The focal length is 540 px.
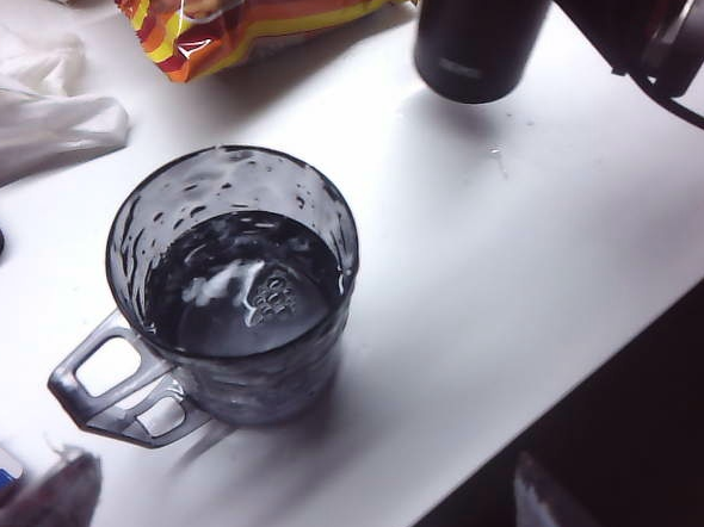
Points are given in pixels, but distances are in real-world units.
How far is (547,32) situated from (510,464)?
0.287 m

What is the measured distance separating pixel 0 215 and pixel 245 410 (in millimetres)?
171

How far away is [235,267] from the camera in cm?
22.0

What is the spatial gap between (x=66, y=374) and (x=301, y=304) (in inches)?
3.44

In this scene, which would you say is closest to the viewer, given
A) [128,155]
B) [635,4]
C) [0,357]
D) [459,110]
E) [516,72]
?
[635,4]

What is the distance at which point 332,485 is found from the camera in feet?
0.741

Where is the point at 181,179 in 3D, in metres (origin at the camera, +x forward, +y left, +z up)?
(0.182, 0.057, 0.028)

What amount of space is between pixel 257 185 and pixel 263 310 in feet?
0.168

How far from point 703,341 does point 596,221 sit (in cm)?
8.0

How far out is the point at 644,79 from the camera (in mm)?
179

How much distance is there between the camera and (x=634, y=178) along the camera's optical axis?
12.45 inches

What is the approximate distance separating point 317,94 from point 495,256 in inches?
5.69

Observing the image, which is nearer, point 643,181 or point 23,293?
point 23,293

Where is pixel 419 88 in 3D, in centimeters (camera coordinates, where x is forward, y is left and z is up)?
(33.7, -4.2, 10.9)

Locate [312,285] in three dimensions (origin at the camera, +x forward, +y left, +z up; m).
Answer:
(0.219, 0.016, -0.009)

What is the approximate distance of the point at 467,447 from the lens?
0.237 meters

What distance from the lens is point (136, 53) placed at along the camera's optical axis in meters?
0.332

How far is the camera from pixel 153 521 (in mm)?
215

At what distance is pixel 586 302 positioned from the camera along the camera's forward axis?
27.6cm

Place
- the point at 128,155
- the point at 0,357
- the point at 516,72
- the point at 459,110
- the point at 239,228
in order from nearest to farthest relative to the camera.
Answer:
the point at 239,228 < the point at 0,357 < the point at 516,72 < the point at 128,155 < the point at 459,110

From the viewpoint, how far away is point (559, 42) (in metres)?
0.367

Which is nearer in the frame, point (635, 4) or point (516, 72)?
point (635, 4)

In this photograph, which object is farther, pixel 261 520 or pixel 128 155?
pixel 128 155
